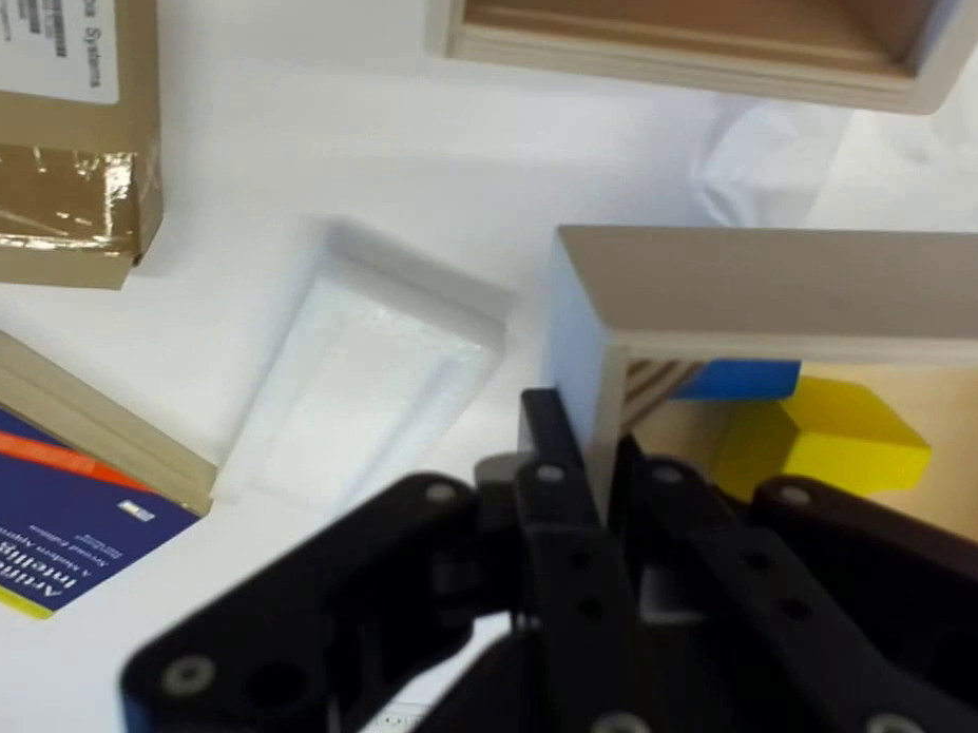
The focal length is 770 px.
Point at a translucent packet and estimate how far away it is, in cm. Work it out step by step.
Position in the image: (352, 385)
Edges: (279, 352), (446, 430)
Apparent span = sqrt((446 - 279)^2 + (430 - 352)^2) = 184 px
Real span ≈ 11.8 cm
Depth = focal length * real span / apparent span = 770 * 11.8 / 184 = 49.4 cm
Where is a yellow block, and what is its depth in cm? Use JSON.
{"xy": [848, 442], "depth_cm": 16.8}
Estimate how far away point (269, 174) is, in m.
0.40
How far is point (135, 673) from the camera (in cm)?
8.3
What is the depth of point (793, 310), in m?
0.13
